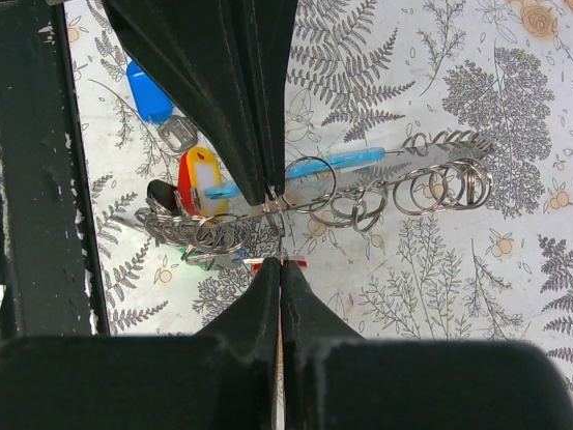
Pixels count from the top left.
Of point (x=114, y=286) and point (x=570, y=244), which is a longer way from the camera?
point (x=570, y=244)
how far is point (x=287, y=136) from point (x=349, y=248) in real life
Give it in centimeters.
9 centimetres
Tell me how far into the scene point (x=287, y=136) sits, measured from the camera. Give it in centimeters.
28 centimetres
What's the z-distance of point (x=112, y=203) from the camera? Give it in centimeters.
25 centimetres
